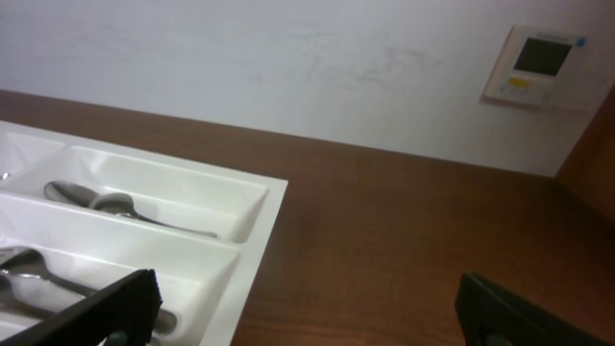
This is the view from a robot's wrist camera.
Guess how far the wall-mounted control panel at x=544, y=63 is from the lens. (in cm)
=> I'd say 54.0 cm.
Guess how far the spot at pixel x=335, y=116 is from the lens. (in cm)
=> I'd say 60.2 cm.
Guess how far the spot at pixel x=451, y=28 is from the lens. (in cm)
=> I'd say 52.2 cm.
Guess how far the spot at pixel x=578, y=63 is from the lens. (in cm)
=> I'd say 53.9 cm.
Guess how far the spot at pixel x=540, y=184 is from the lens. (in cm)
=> I'd say 61.2 cm.
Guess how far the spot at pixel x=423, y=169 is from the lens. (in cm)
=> I'd say 58.1 cm.
